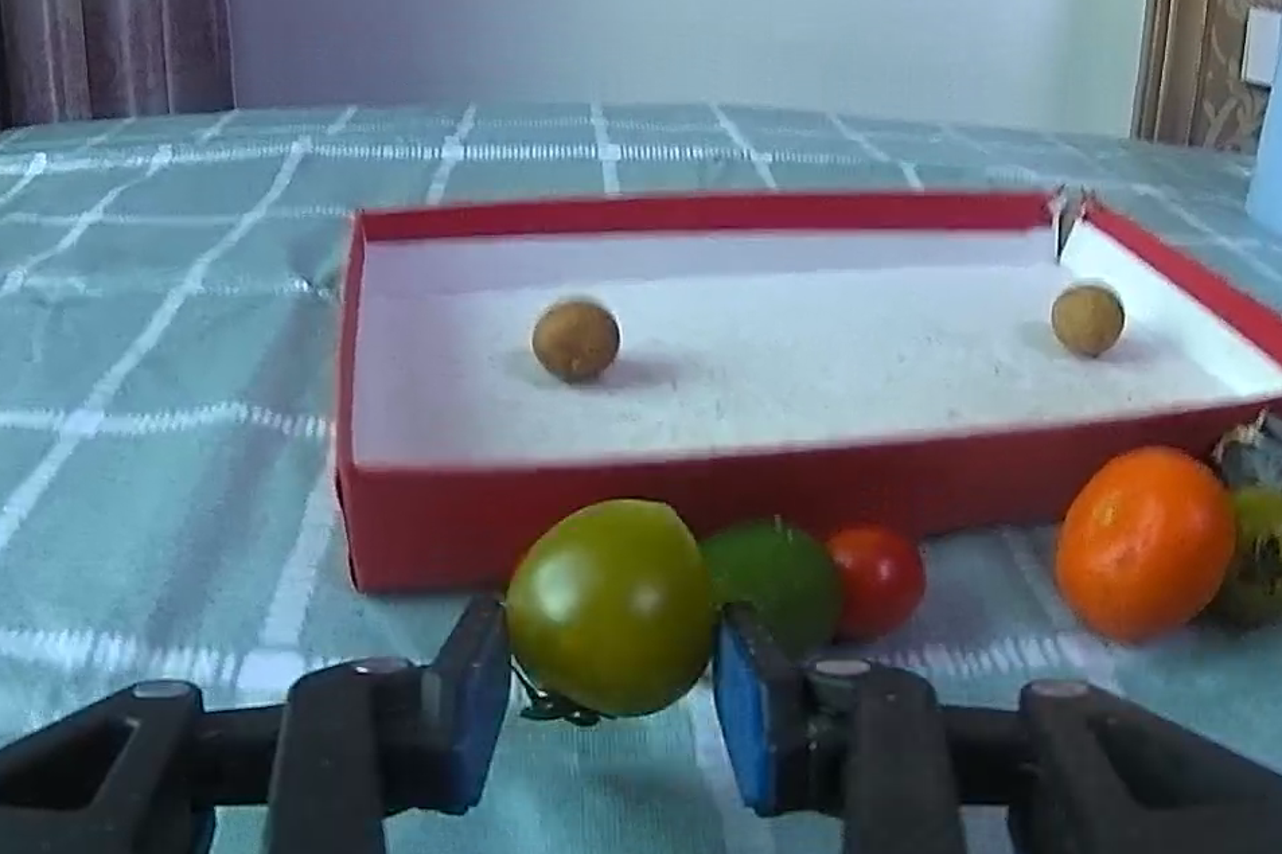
(1) When the small round brown fruit at (573, 336) is spotted before the orange fruit at (1149, 531) during a straight side-to-side glance across the photo, toward which side, right or left, is the glance moving?
Solution: right
(2) Sweeping upward from the bottom border of the picture, would the small round brown fruit at (573, 336) be reached before the orange fruit at (1149, 531)?
Solution: no
(3) Drag the orange fruit at (1149, 531) horizontally toward the nearest side edge of the frame. Which of its sides is at the front, left or right?
Solution: right
(4) Suppose someone insists the green tomato at (611, 597) is not closer to the camera than the small round brown fruit at (573, 336). Are they wrong or right?
Solution: wrong
